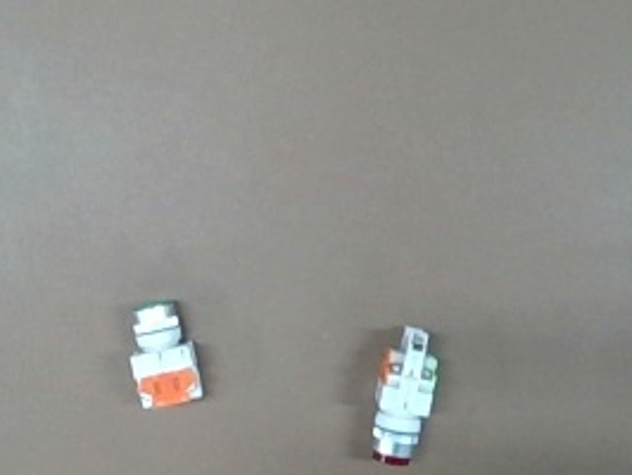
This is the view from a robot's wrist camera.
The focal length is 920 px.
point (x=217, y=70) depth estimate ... 58 cm
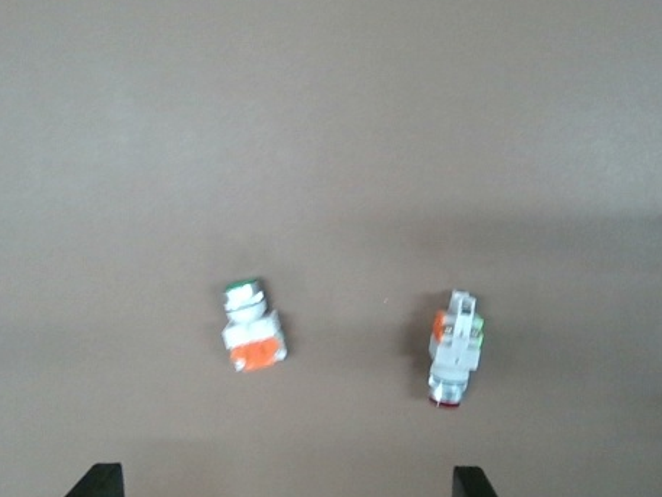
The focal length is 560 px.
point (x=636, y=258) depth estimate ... 42 cm
